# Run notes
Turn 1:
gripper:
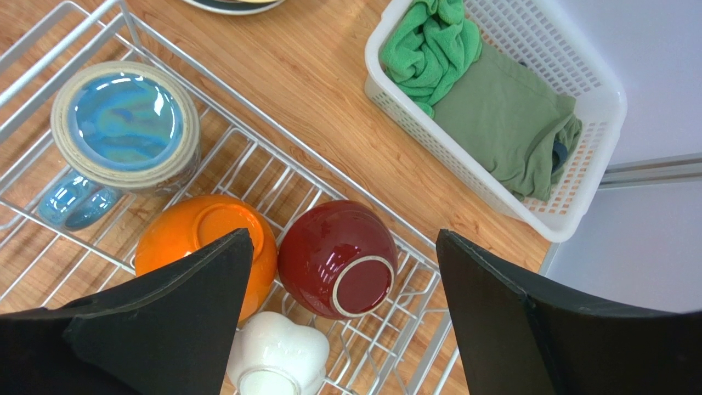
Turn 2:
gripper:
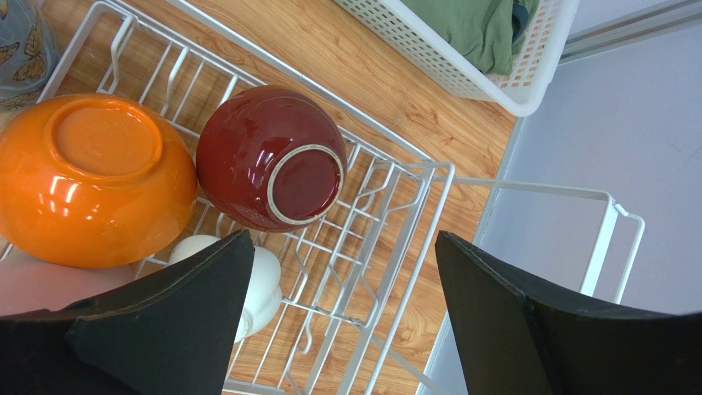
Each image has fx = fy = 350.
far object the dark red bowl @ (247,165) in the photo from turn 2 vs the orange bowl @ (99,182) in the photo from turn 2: the dark red bowl
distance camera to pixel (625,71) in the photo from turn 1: 0.478 metres
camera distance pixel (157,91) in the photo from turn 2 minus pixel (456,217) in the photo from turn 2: -0.174 metres
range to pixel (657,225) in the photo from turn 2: 0.392 metres
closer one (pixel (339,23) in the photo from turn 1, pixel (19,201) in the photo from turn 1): pixel (19,201) in the photo from turn 1
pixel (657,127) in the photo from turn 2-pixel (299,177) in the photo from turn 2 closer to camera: pixel (299,177) in the photo from turn 2
